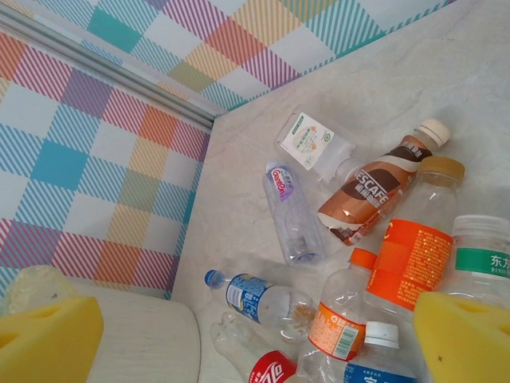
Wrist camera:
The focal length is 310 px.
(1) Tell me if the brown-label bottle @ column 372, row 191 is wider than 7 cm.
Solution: no
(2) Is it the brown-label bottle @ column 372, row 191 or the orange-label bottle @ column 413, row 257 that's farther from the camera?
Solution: Farther: the brown-label bottle
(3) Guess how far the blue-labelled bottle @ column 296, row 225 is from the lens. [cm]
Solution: 41.5 cm from the camera.
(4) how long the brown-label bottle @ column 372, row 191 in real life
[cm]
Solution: 13.5 cm, roughly.
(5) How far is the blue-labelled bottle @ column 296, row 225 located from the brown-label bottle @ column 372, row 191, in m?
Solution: Looks like 0.115 m.
